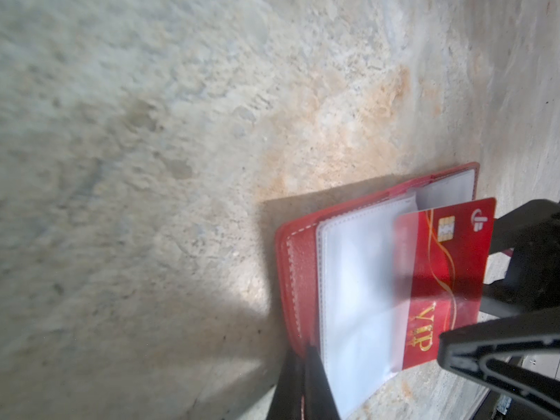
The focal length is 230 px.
How far forward must the end effector still travel before its fingertips draw even with the red card holder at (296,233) in cm? Number only.
Answer:
0.8
what in-plane offset gets the end effector aligned with the red card holder in the wrist cam view
(in cm)
Answer:
left by 0.1; up by 4.8
